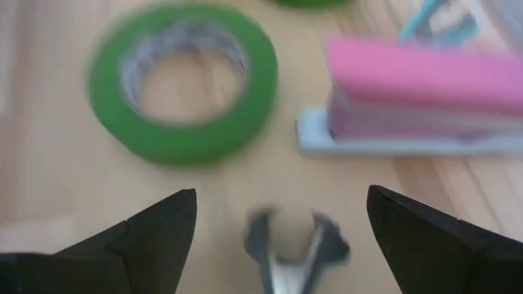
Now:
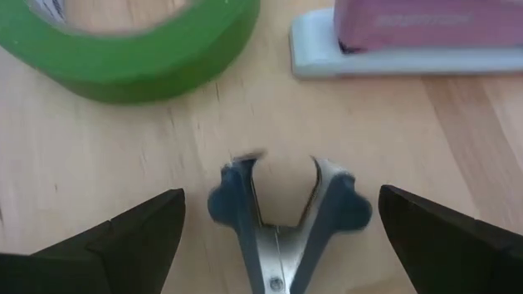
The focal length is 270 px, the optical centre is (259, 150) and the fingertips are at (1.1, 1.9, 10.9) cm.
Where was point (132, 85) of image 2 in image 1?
[187, 156]
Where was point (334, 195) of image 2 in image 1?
[327, 238]
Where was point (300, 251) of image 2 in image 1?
[302, 277]
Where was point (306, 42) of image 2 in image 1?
[308, 131]
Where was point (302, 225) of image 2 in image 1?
[304, 258]
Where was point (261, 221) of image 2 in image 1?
[275, 254]
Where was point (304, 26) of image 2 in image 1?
[306, 120]
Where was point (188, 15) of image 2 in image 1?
[228, 115]
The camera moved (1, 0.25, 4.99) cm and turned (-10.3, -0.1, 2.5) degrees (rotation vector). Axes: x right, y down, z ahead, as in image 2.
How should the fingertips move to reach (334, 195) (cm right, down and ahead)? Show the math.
Same point in image 1: (327, 238)
Lens distortion: small
Corrected for the turn = (327, 238) rotated by (10.3, 0.1, -2.5) degrees = (327, 184)
Parallax in y = 184 − 195 = -11 px
Pixels from centre = 184 − 150 = 34 px
Depth = (focal length × move down − pixels from centre × move ahead) ÷ parallax = (270 × 0.25 − 34 × 4.99) ÷ (-11) = (67.5 − 169.66) ÷ (-11) = -102.16 ÷ (-11) = 9.3 cm
Right of the camera = (x − centre x) × depth ÷ focal length = (334 − 259) × 9.3 ÷ 270 = 2.6 cm
Down from the camera = (y − centre y) × depth ÷ focal length = (195 − 150) × 9.3 ÷ 270 = 1.6 cm
Offset = (right, down, depth) − fingertips = (2.6, 1.6, 9.3) − (1.1, 1.9, 10.9) = (1.5, -0.3, -1.6) cm
Between the fingers? yes
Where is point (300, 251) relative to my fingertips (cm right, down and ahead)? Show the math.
Same point in image 1: (302, 277)
Lens distortion: small
Corrected for the turn = (302, 277) rotated by (10.3, 0.1, -2.5) degrees = (304, 220)
Parallax in y = 220 − 251 = -31 px
Pixels from centre = 220 − 150 = 70 px
Depth = (focal length × move down − pixels from centre × move ahead) ÷ parallax = (270 × 0.25 − 70 × 4.99) ÷ (-31) = (67.5 − 349.3) ÷ (-31) = -281.8 ÷ (-31) = 9.1 cm
Right of the camera = (x − centre x) × depth ÷ focal length = (300 − 259) × 9.1 ÷ 270 = 1.4 cm
Down from the camera = (y − centre y) × depth ÷ focal length = (251 − 150) × 9.1 ÷ 270 = 3.4 cm
Offset = (right, down, depth) − fingertips = (1.4, 3.4, 9.1) − (1.1, 1.9, 10.9) = (0.3, 1.5, -1.8) cm
Between the fingers? yes
